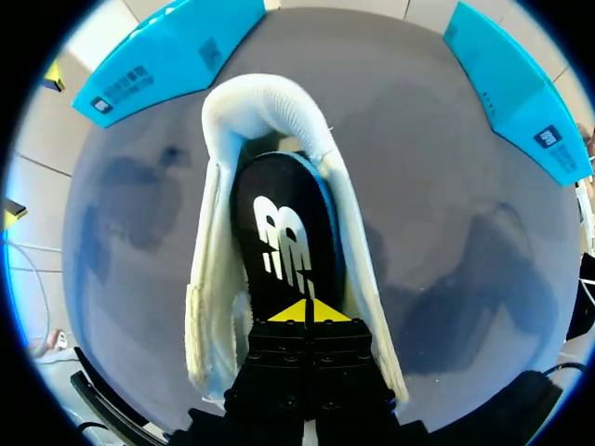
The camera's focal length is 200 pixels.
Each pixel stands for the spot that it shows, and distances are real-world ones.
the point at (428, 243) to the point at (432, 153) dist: 3.7 in
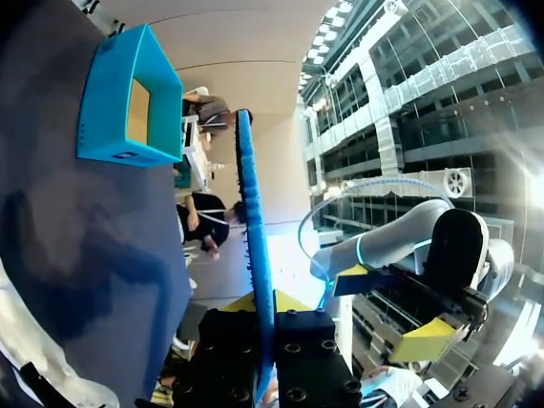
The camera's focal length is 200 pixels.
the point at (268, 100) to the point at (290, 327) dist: 106.0 in
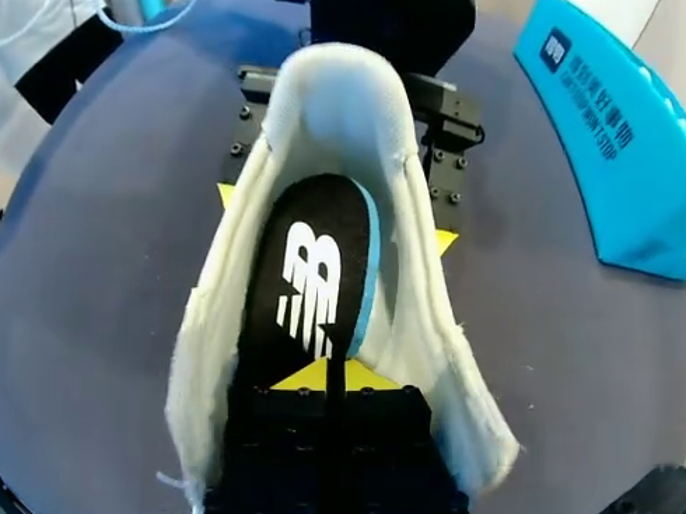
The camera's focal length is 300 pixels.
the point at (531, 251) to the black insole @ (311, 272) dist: 6.9 in
